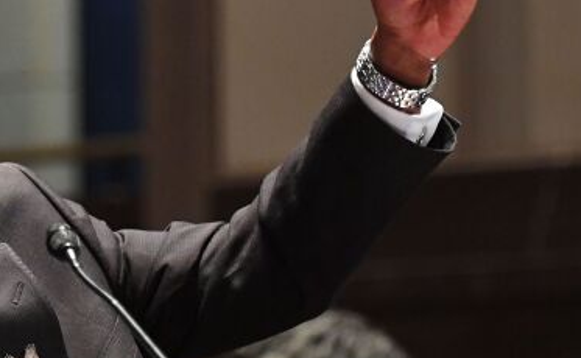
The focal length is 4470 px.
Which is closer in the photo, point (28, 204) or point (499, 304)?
point (28, 204)

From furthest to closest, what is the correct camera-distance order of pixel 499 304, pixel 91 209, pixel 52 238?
pixel 91 209 > pixel 499 304 > pixel 52 238

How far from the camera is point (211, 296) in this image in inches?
229

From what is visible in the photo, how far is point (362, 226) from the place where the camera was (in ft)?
18.3

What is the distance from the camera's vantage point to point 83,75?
1807 centimetres

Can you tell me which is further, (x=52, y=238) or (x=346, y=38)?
(x=346, y=38)

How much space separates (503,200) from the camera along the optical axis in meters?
14.0

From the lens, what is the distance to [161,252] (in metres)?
5.96

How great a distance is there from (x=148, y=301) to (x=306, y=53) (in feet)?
28.9

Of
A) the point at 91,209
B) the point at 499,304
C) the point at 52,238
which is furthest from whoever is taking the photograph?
the point at 91,209

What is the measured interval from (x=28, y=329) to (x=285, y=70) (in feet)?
30.3

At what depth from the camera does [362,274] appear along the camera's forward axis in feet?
47.1

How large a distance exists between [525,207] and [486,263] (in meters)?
0.23

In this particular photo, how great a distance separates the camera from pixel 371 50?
17.8 feet

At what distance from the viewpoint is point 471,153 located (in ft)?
47.0

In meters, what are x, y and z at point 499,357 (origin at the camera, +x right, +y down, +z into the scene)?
(0.66, 0.56, 14.09)

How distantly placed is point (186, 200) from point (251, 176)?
0.70 metres

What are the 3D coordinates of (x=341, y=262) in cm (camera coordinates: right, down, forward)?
(6, 10, 564)

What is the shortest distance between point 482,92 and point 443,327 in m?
0.77

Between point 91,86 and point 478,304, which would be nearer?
point 478,304

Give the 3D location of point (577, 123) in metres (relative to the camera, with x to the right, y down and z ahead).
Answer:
(0.90, -0.17, 14.05)

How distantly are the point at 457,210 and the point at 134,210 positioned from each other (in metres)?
2.91

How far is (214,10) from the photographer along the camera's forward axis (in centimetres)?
1524
